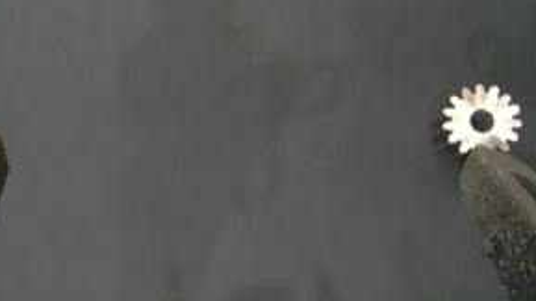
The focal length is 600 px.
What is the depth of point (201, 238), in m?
0.445
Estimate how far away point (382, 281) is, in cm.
42.6
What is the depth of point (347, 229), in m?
0.433
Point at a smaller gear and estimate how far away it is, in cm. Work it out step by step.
Pixel: (484, 123)
Edges: (447, 120), (516, 116)
Apparent span = √((516 - 447)² + (120 - 116)²) = 69 px
Real span ≈ 4.4 cm
Depth = focal length × real span / apparent span = 600 × 4.4 / 69 = 38.3 cm
